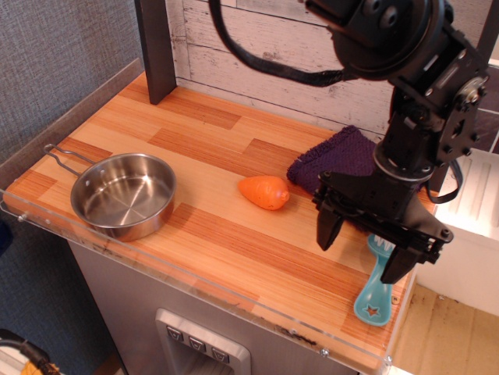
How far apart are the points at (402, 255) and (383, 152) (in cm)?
8.2
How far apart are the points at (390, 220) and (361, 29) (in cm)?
18.4
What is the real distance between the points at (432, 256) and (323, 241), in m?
0.08
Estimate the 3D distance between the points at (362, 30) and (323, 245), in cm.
23.1
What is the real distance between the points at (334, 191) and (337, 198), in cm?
0.6
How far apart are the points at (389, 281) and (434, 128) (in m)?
0.14
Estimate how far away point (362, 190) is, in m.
0.35
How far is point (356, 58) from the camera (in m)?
0.21
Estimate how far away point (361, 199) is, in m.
0.34
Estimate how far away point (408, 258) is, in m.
0.34
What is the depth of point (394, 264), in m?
0.35
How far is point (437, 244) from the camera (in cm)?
33.6
